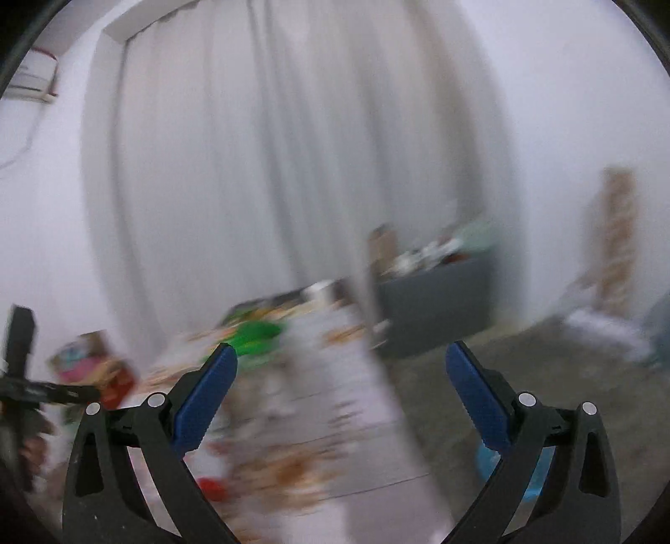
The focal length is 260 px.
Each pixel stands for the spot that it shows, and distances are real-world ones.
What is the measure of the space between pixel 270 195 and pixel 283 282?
1.364 feet

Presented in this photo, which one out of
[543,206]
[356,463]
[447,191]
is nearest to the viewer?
[356,463]

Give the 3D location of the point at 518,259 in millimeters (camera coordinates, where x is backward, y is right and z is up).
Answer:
(-1007, 837, 66)

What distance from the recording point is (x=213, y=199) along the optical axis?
1.073 m

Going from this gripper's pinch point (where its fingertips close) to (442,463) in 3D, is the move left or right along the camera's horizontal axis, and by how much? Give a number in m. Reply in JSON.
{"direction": "right", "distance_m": 0.291}

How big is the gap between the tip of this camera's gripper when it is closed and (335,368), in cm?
27.9

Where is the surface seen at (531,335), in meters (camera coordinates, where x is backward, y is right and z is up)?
(-0.955, 0.905, -0.293)

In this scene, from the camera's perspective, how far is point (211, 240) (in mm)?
1127

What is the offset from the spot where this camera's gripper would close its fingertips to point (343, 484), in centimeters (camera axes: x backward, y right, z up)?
(-5.8, 0.1, -16.7)

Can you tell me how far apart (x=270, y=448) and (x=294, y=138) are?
1150 millimetres

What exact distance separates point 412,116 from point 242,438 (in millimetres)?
1460

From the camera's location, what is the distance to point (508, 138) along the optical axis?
857 mm

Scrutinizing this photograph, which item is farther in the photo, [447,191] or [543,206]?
[447,191]

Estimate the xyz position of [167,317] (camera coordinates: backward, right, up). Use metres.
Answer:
(-1.191, -0.971, -0.245)

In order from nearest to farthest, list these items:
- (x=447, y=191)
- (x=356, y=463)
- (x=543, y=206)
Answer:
(x=356, y=463) < (x=543, y=206) < (x=447, y=191)

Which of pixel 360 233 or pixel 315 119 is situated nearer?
pixel 315 119

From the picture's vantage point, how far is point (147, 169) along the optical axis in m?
0.968

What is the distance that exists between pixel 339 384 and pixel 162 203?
124.4 cm

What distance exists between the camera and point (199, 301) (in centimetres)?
118.9

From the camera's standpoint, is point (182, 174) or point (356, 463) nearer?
point (356, 463)

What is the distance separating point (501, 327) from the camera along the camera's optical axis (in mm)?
1097

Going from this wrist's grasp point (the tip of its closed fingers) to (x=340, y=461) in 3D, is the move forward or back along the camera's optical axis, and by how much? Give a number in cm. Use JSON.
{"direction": "forward", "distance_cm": 8.6}

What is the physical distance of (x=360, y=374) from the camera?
1.186 feet

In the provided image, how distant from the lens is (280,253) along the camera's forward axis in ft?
3.865

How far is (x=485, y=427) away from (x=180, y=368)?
578 millimetres

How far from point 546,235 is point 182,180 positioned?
1821 millimetres

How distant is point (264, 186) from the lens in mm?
1089
